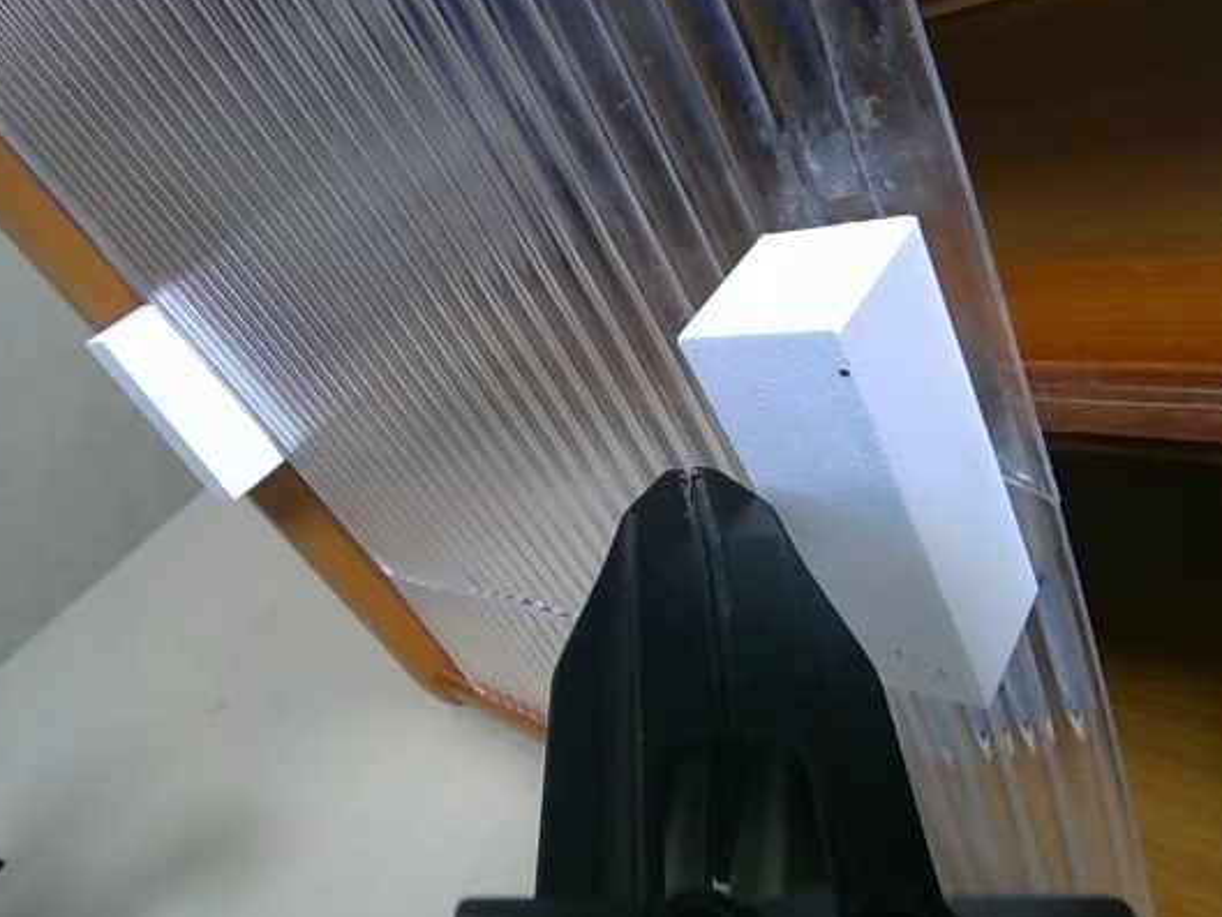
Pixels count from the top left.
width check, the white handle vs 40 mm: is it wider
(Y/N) N
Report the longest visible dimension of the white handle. About 54 mm
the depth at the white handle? About 84 mm
